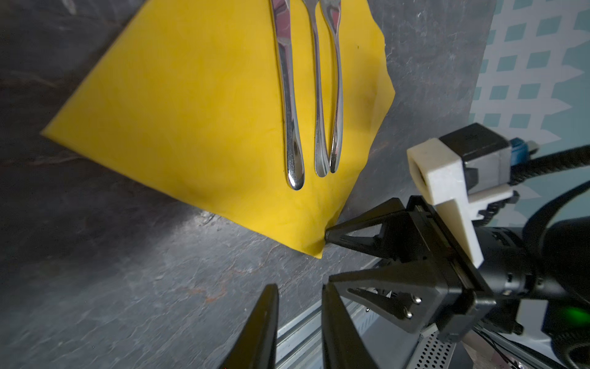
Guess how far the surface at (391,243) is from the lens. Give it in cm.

21 cm

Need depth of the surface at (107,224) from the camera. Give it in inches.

4 in

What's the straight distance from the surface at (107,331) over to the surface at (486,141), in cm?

23 cm

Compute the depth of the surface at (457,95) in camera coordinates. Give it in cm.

41 cm

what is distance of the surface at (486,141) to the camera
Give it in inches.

5 in

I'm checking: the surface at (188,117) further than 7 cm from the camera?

yes

